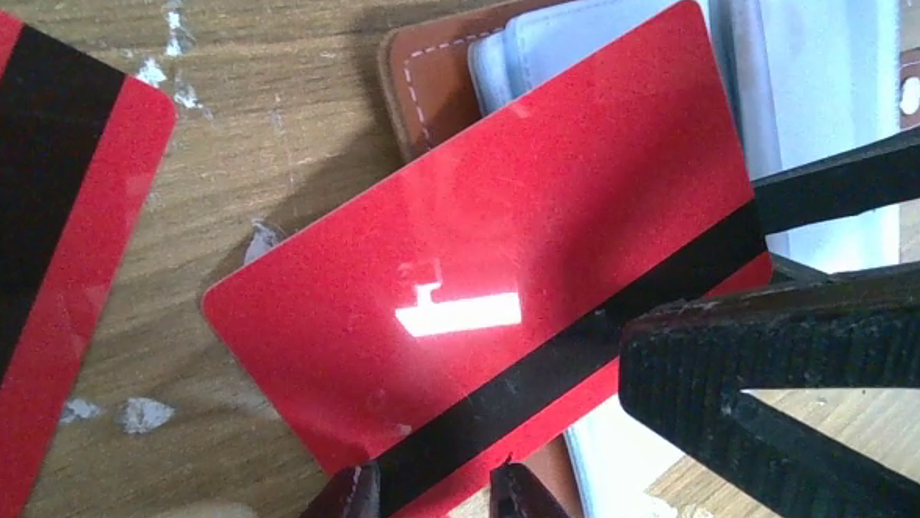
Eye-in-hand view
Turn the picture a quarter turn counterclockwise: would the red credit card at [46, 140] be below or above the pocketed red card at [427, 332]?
below
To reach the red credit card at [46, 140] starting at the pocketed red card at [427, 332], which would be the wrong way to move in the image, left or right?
right
